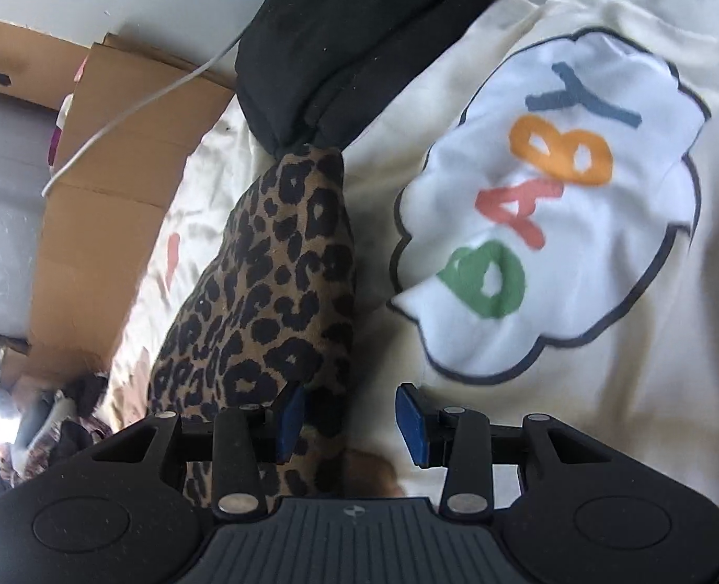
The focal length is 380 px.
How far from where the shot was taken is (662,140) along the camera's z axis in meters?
0.112

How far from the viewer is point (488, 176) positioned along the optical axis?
0.538 feet

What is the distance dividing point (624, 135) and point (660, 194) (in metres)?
0.031

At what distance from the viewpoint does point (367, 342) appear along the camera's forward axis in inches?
7.62

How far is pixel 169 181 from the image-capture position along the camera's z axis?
53.3 cm

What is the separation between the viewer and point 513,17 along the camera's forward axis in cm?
16.4

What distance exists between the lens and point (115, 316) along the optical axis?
2.446 feet

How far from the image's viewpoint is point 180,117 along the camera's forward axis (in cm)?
45.6

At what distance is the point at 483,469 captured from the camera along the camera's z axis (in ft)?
0.221

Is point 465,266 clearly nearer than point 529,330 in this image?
No

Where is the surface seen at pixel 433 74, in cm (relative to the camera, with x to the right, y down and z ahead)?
(4.2, -12.3, 19.5)

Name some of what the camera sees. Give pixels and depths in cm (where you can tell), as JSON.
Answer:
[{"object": "white cable", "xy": [140, 105]}, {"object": "leopard-print garment", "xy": [276, 279]}, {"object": "black garment", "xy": [360, 33], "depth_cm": 21.2}]

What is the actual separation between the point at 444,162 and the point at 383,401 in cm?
11.5

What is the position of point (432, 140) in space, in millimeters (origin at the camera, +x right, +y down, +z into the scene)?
(39, -81, 197)

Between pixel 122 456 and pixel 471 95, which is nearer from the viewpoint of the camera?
pixel 122 456

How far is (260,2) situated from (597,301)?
49.2 cm

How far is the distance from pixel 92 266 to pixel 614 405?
78.7 centimetres

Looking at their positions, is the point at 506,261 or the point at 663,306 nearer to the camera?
the point at 663,306
